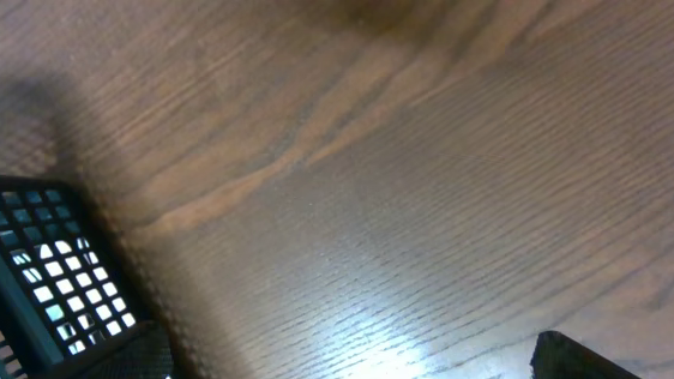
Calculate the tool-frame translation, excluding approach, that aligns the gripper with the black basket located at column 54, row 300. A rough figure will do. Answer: It's 0.17 metres left and 0.06 metres down.
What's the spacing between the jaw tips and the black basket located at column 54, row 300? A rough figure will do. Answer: Something like 0.21 metres.
